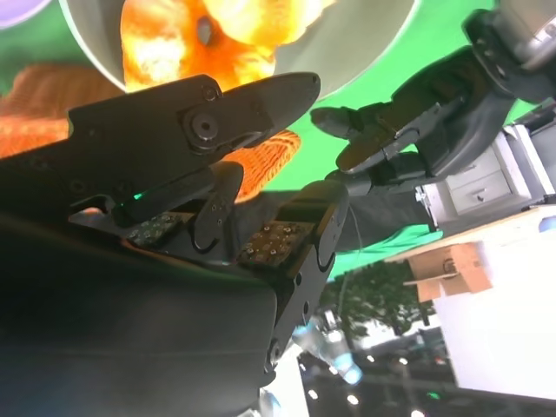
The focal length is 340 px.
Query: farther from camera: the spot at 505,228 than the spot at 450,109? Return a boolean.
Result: true
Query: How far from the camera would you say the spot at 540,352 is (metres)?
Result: 2.02 meters
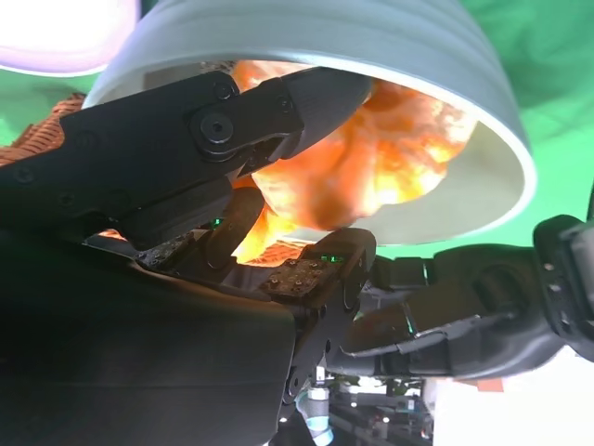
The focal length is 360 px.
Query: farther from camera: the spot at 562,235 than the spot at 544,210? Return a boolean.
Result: false
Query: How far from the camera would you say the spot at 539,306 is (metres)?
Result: 0.21 meters
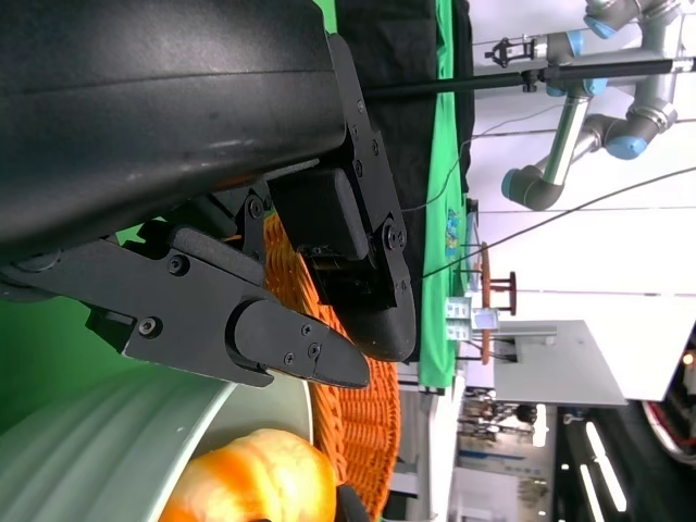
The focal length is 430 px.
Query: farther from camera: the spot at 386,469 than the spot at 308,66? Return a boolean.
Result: true
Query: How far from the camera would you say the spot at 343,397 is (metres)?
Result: 0.45 meters
